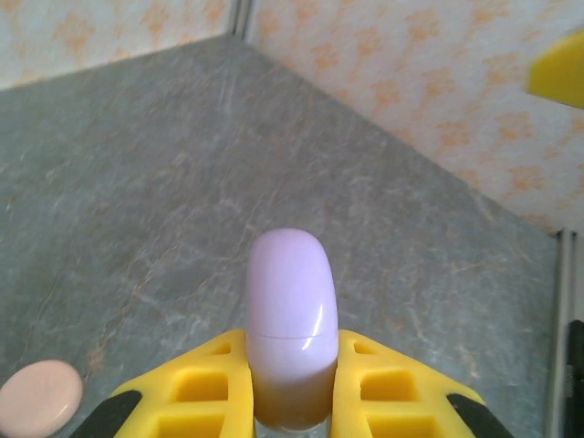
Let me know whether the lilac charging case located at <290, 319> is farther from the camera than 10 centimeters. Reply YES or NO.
NO
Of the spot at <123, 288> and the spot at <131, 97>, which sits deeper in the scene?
spot at <131, 97>
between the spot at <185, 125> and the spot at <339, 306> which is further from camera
spot at <185, 125>
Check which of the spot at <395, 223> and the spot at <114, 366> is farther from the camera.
spot at <395, 223>
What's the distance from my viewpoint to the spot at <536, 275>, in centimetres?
50.3
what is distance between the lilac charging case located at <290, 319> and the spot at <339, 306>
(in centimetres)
31.8
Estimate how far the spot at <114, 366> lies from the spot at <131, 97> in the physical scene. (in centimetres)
36.8
